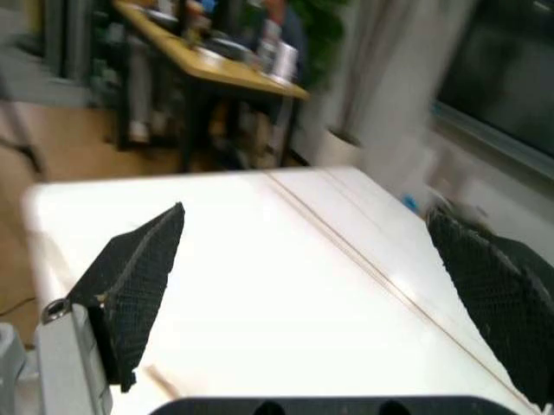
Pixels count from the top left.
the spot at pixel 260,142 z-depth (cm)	246.1
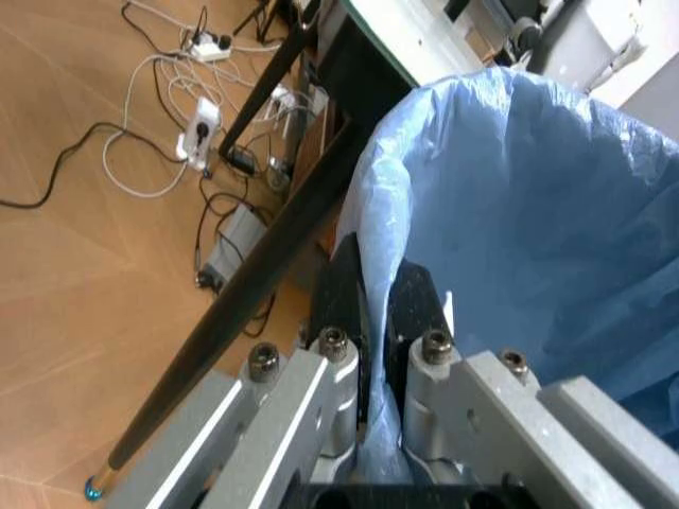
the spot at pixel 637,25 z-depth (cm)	107.4
